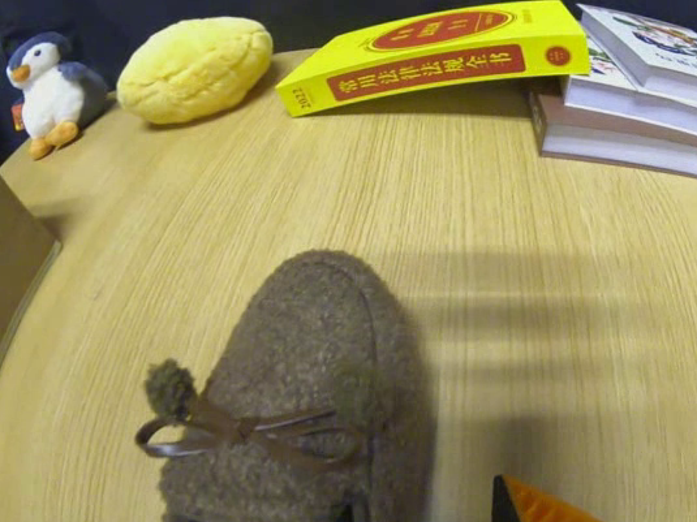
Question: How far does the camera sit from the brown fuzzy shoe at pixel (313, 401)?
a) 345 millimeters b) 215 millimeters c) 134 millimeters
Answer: c) 134 millimeters

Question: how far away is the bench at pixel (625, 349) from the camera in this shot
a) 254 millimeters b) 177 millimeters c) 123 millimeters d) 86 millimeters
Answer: b) 177 millimeters

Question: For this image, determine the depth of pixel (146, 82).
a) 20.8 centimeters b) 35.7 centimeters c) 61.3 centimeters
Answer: b) 35.7 centimeters

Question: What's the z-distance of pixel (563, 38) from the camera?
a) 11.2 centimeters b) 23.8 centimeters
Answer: b) 23.8 centimeters

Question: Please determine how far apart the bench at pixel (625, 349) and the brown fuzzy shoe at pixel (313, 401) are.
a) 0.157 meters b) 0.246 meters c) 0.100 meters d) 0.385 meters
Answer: a) 0.157 meters

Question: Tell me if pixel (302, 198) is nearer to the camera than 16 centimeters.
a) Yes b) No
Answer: b) No

